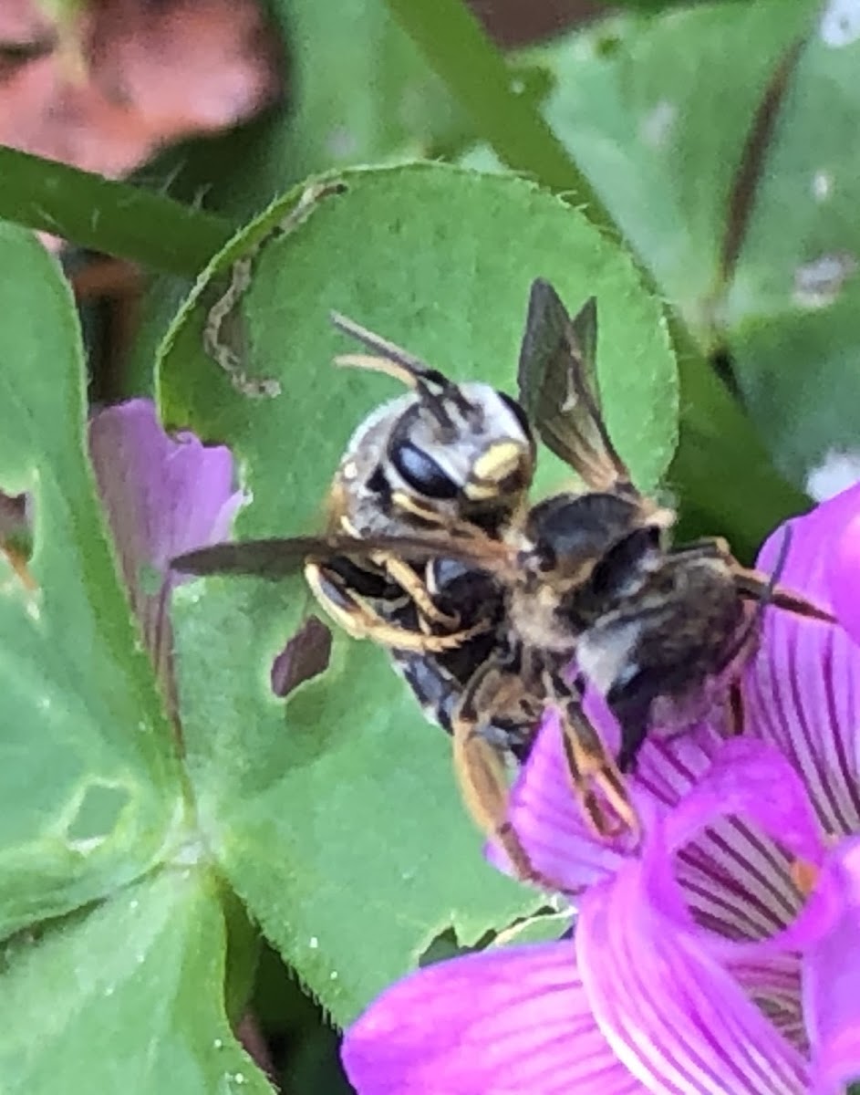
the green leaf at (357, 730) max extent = 2.1 centimeters
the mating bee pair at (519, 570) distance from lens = 6.8 centimeters
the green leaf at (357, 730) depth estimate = 8.2 centimeters
